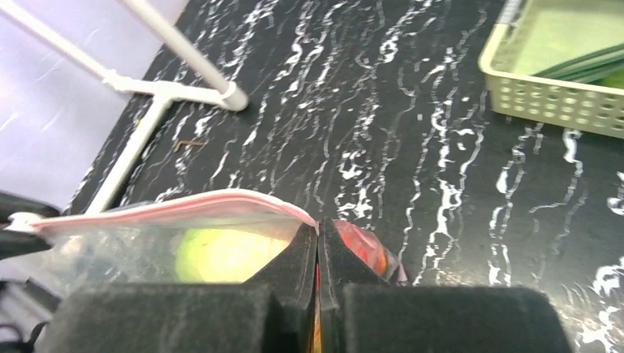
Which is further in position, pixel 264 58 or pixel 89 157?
pixel 89 157

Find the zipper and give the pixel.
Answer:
(173, 208)

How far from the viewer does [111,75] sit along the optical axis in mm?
766

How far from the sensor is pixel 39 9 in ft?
2.161

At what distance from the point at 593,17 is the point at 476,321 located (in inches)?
20.95

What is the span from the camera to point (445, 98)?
0.449m

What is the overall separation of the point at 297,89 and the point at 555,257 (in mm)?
417

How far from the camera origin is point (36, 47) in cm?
67.0

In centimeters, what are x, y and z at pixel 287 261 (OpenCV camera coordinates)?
(-0.7, 2.3, 9.6)

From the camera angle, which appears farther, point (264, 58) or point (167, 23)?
point (264, 58)

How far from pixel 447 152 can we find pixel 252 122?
31.5 cm

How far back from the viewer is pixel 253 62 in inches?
25.65

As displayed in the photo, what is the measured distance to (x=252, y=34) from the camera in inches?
27.21

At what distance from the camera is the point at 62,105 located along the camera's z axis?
0.721 metres

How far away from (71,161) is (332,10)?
617 mm

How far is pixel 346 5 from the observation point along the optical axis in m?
0.610

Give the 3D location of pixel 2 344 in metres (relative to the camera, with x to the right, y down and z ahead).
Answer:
(-0.370, 0.201, 0.428)

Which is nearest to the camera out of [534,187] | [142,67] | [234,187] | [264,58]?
[534,187]
